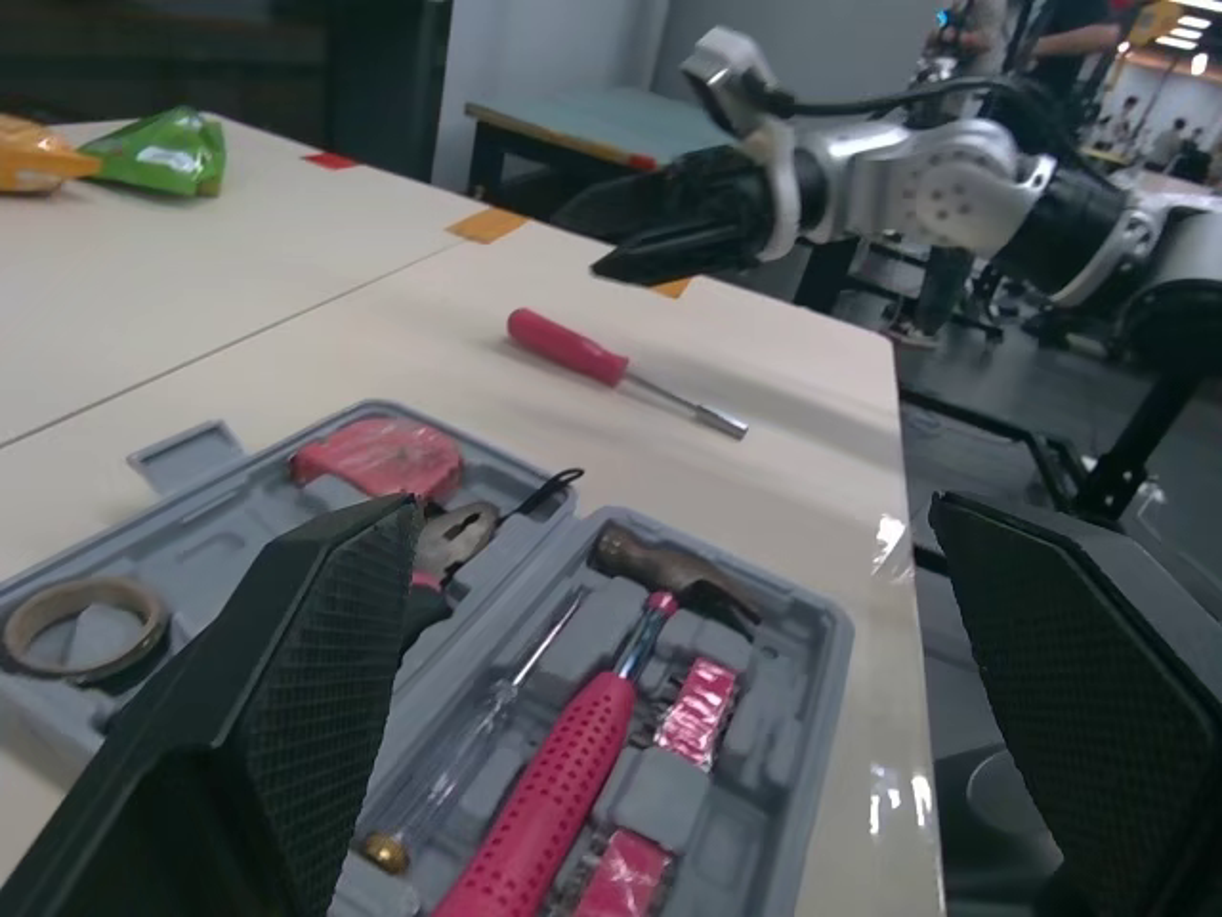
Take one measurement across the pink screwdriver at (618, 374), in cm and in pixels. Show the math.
True size ≈ 17.0 cm
Endpoints: (508, 319), (743, 437)
Size in the image = √((743 - 508)² + (437 - 319)²) = 263 px
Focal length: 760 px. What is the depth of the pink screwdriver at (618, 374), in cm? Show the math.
Depth = focal length × true size / size in the image = 760 × 17.0 / 263 = 49.1 cm
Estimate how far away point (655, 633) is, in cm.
28.0
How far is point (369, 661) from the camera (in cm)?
8.3
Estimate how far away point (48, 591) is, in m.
0.224
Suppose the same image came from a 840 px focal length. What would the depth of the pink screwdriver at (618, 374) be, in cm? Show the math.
Depth = focal length × true size / size in the image = 840 × 17.0 / 263 = 54.3 cm
